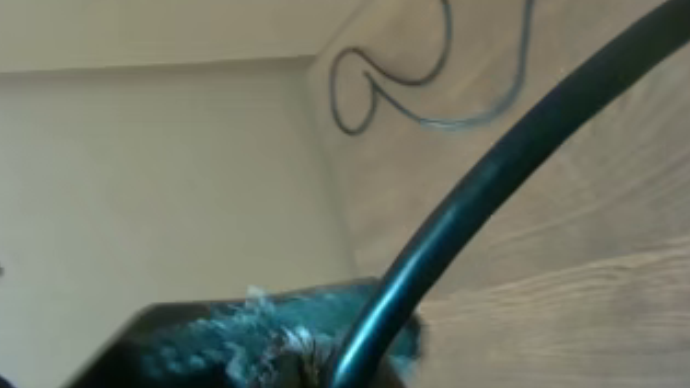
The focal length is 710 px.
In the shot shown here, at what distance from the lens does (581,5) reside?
0.570 metres

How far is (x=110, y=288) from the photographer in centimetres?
91.7

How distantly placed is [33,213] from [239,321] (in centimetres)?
83.2

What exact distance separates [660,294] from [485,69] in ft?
0.870

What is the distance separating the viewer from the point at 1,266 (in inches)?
34.34

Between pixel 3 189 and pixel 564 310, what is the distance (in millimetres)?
677

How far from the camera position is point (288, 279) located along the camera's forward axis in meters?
1.008

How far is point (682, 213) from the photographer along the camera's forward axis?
525 millimetres

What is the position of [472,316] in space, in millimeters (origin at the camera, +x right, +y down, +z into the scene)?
(139, 131, 795)

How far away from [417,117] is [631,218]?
31.3cm

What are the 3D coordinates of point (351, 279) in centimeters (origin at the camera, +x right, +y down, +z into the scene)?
(1.0, 12.0, 104.5)

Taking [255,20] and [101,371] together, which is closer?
[101,371]

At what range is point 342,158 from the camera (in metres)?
1.020

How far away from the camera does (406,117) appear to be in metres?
0.845

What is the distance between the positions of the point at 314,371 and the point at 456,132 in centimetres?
69.0

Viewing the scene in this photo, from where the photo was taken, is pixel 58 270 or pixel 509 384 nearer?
pixel 509 384

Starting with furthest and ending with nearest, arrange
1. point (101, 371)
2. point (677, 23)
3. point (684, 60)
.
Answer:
point (684, 60) → point (101, 371) → point (677, 23)

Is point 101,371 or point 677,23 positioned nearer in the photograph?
point 677,23

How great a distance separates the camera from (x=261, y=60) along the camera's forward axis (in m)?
1.048

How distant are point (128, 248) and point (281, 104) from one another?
1.006 ft

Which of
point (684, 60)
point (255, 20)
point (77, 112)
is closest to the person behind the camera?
point (684, 60)

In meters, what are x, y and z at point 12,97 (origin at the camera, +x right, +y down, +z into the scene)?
(-0.435, -0.127, 0.918)

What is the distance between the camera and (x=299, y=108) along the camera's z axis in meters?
1.076
